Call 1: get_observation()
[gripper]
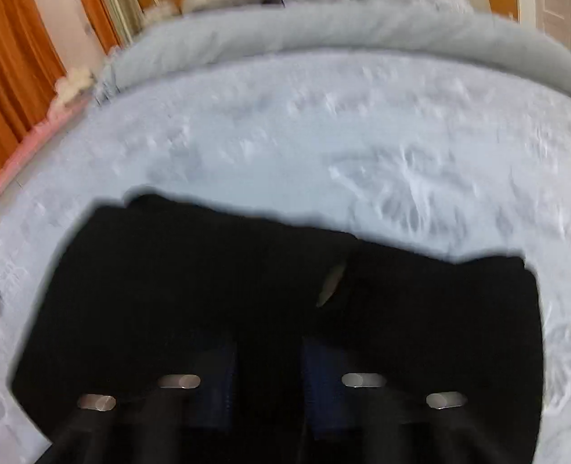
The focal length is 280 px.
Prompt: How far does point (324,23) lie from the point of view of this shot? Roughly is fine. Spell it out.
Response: six hundred six millimetres

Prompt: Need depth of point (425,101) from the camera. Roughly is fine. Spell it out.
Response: three hundred forty-eight millimetres

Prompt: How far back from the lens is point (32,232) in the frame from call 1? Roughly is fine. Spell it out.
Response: three hundred thirty-eight millimetres

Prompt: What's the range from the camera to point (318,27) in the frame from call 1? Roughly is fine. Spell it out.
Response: six hundred fifteen millimetres

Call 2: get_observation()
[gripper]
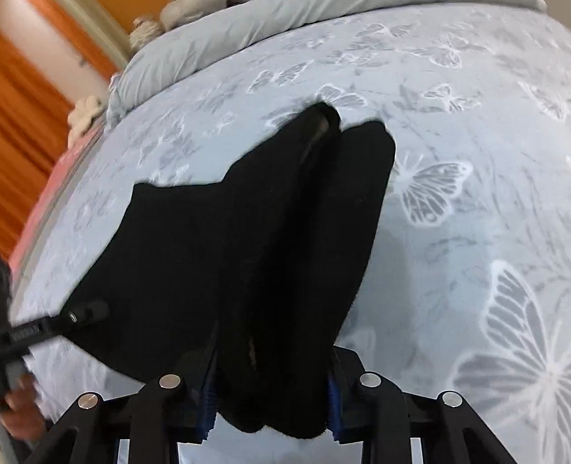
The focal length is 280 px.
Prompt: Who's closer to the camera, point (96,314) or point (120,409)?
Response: point (120,409)

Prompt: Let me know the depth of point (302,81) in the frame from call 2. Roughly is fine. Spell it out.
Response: four hundred thirty-two millimetres

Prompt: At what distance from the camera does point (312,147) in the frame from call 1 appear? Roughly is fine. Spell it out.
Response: two hundred ninety-eight millimetres

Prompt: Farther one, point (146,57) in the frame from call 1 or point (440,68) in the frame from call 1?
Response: point (146,57) in the frame from call 1

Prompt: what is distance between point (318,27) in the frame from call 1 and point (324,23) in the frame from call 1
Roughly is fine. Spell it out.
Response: twenty-one millimetres

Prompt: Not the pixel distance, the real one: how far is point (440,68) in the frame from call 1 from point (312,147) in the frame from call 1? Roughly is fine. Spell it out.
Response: four hundred forty millimetres

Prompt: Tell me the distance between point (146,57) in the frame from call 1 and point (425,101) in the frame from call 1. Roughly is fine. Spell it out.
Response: nine hundred thirty-nine millimetres

